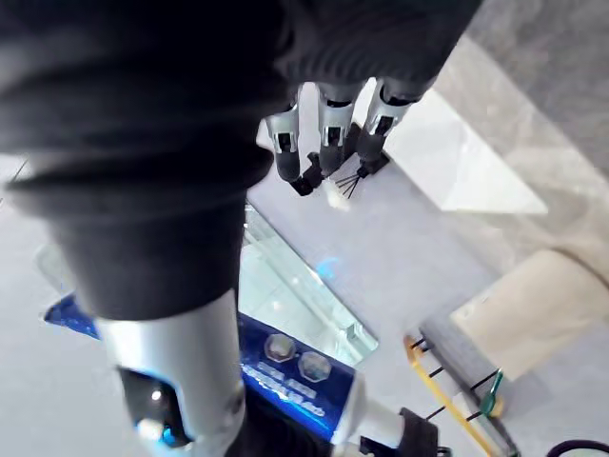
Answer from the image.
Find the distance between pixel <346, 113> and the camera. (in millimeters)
Roughly 123 mm.
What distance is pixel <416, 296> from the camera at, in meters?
It's about 0.679 m away.
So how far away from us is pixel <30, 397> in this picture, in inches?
Roughly 35.4 in from the viewpoint.
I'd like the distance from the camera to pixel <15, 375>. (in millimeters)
Close to 902 mm.
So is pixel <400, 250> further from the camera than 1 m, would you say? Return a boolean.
false
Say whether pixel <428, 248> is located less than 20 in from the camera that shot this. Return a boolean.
false
